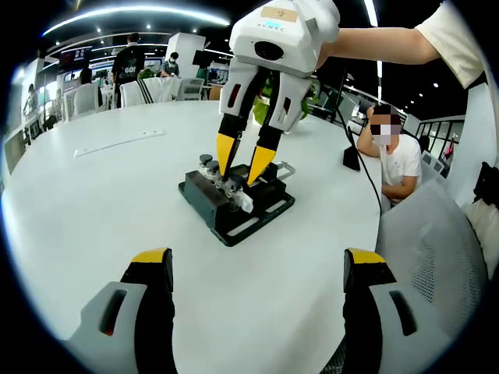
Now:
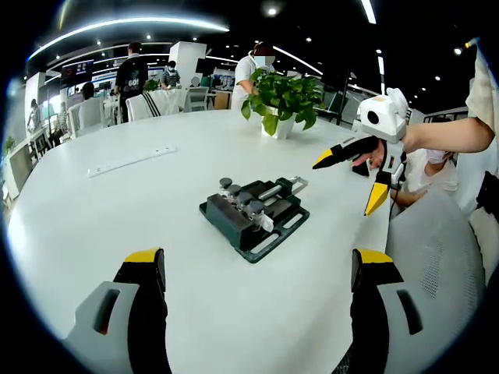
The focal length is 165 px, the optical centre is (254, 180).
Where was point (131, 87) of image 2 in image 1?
[127, 74]
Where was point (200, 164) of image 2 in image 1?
[186, 147]
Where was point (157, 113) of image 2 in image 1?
[150, 100]
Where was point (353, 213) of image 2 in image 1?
[342, 203]
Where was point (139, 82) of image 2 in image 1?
[135, 69]
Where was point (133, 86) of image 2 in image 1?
[129, 73]
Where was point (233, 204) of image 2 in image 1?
[212, 182]
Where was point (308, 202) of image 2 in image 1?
[294, 188]
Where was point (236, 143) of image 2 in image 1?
hidden
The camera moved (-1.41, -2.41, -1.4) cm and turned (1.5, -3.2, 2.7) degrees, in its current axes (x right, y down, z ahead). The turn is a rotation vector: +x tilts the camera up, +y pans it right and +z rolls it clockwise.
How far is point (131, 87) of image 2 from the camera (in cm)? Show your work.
Match in image 1: (127, 74)
Lens distortion: too large to triangulate
Depth ≈ 136.0 cm
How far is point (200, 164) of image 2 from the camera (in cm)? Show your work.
Match in image 1: (186, 147)
Lens distortion: too large to triangulate
Depth ≈ 40.4 cm
